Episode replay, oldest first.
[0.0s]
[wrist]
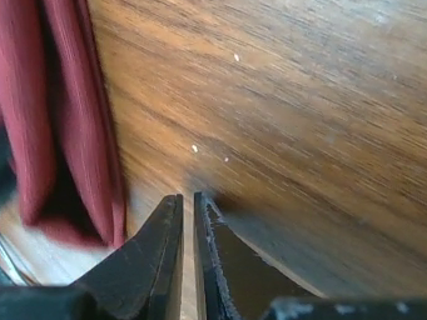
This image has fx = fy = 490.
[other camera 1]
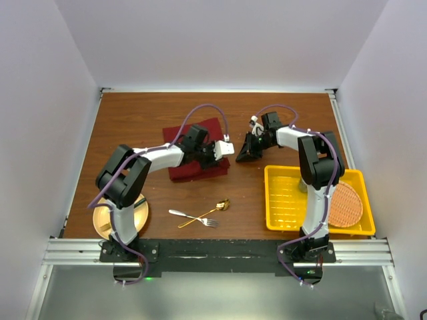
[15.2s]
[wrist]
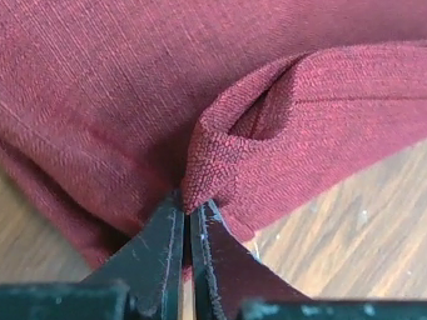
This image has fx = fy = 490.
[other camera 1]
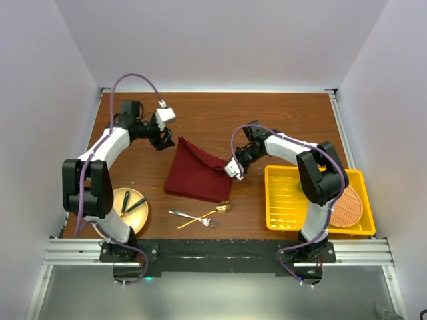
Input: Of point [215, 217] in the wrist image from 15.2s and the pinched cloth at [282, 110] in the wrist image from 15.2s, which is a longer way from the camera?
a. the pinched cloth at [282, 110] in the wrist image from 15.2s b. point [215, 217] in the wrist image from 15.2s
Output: a. the pinched cloth at [282, 110] in the wrist image from 15.2s
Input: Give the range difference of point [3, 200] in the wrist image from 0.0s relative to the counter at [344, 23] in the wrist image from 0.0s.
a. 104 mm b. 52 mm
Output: a. 104 mm
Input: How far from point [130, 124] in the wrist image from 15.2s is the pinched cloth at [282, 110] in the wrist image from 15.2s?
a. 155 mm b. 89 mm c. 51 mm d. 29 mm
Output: c. 51 mm
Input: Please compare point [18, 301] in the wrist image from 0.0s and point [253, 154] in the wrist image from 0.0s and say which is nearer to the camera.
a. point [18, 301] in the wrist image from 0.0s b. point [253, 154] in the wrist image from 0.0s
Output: a. point [18, 301] in the wrist image from 0.0s
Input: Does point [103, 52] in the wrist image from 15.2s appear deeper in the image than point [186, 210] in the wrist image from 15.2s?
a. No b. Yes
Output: b. Yes
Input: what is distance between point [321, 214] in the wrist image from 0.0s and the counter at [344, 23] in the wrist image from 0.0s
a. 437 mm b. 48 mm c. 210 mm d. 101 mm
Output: b. 48 mm
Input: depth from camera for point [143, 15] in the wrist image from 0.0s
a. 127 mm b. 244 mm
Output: a. 127 mm
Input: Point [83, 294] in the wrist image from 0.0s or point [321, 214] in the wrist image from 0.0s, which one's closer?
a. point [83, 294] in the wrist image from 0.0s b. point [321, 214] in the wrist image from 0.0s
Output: a. point [83, 294] in the wrist image from 0.0s
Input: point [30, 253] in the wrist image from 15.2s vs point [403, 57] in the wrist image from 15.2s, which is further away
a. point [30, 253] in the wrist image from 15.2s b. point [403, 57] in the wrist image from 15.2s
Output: b. point [403, 57] in the wrist image from 15.2s
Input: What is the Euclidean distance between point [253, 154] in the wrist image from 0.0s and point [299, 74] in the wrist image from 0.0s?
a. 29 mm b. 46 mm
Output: a. 29 mm
